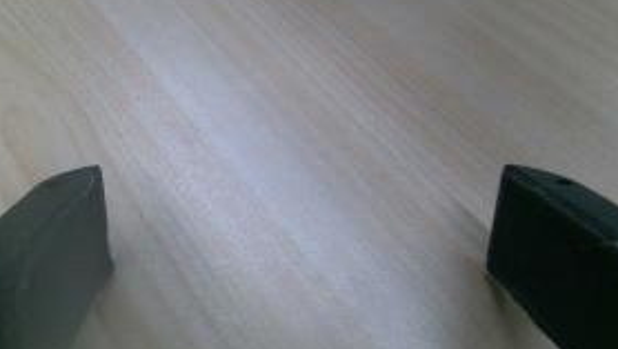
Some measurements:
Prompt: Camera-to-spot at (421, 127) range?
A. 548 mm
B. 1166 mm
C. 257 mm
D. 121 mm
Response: D

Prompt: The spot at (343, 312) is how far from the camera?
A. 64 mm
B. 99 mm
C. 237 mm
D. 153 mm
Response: B

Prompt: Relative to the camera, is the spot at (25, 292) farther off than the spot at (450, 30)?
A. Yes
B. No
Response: B

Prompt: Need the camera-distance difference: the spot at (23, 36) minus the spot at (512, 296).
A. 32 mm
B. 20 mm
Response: A

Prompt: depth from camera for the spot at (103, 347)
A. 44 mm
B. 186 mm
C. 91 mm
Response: C

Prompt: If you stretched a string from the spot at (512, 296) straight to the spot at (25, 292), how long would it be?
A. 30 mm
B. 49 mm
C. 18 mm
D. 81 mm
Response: D

